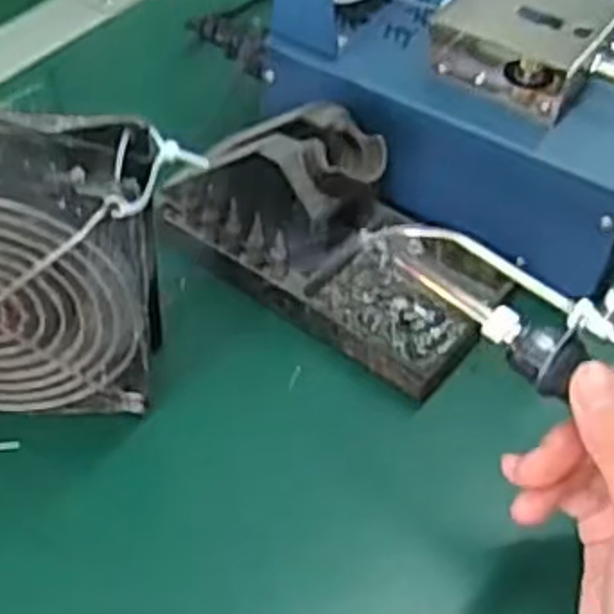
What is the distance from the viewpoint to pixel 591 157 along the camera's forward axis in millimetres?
424

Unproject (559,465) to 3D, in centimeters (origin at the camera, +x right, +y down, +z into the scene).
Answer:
(8.2, 5.2, 33.4)

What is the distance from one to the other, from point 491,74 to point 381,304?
114mm

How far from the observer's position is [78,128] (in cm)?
33.7

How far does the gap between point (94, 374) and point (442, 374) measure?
0.143 m

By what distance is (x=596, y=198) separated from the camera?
16.53 inches

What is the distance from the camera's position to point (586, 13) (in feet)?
1.463

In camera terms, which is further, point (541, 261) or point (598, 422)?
point (541, 261)

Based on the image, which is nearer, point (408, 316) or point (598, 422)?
point (598, 422)

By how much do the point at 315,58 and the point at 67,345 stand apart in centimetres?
18.0

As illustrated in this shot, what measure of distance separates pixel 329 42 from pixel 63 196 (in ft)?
0.580

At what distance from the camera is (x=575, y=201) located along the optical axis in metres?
0.430

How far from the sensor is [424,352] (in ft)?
1.412

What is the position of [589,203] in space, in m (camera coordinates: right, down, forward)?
(0.116, -0.042, 0.425)

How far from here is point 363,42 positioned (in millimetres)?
466

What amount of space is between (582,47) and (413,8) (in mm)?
89

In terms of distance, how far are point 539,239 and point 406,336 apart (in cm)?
7.4

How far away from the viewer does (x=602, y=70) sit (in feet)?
1.441

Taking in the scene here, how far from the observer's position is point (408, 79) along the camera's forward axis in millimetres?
453

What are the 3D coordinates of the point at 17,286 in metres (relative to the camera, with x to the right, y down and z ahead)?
(-0.102, -0.007, 0.345)
